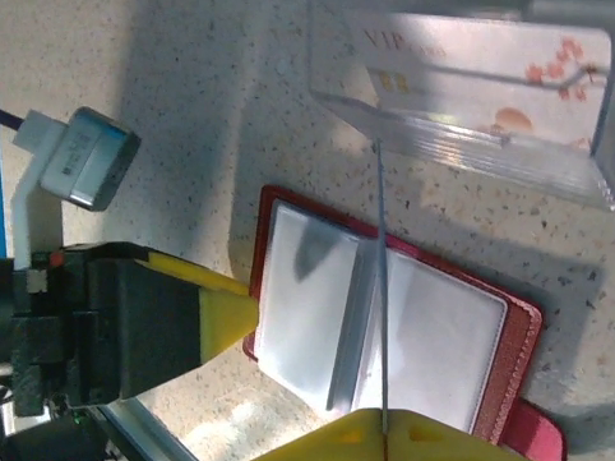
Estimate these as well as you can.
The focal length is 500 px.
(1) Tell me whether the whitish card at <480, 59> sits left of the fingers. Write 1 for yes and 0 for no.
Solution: 0
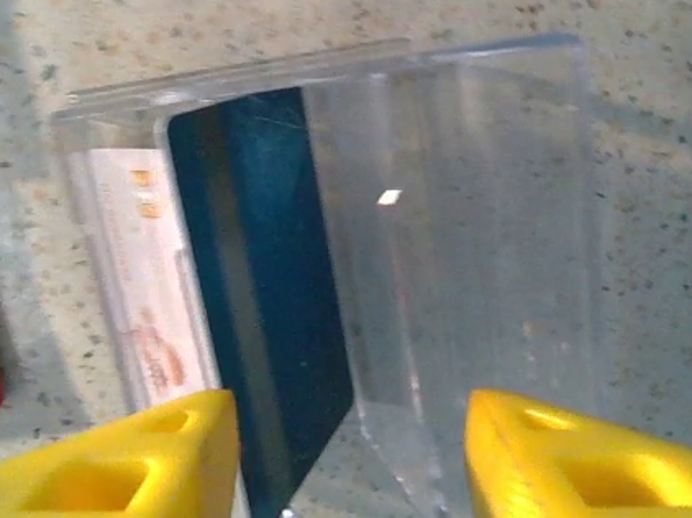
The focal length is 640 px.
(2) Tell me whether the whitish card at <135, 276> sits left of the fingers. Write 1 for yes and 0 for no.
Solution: 1
